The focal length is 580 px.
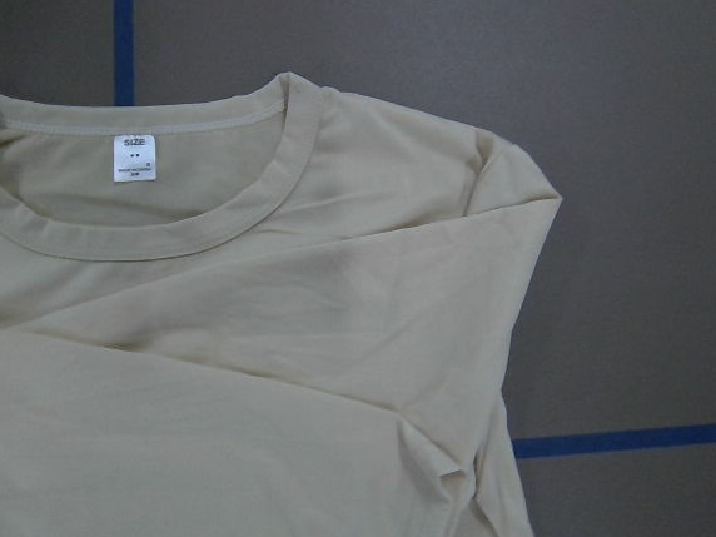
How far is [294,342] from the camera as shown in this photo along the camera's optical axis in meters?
0.295

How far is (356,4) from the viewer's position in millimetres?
324

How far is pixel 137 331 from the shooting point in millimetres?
290

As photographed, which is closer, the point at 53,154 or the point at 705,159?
the point at 53,154

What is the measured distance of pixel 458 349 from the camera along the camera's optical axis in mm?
300

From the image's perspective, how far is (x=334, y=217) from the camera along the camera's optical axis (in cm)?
30.6

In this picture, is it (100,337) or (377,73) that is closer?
(100,337)

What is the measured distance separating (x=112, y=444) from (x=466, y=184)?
22.3cm

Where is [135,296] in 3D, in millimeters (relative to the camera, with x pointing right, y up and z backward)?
(-111, -14, -291)

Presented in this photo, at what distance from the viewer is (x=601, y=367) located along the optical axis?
30.4 centimetres

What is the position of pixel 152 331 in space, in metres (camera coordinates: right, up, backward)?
(-0.103, -0.031, -0.291)

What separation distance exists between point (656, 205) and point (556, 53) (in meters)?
0.102

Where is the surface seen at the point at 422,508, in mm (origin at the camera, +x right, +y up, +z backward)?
(32, -118, -284)

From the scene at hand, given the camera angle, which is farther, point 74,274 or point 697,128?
point 697,128

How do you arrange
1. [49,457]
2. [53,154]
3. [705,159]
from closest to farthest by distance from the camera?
[49,457]
[53,154]
[705,159]

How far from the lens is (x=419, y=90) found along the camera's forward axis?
0.320 metres

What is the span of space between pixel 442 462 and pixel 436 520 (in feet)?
0.090

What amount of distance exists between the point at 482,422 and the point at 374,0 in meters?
0.236

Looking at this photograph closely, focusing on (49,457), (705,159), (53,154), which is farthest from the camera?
(705,159)

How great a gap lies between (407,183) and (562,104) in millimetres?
99

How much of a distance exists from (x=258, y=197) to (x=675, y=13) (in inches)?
10.35

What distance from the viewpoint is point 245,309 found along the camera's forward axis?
0.969 feet

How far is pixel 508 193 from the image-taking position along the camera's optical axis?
307 millimetres
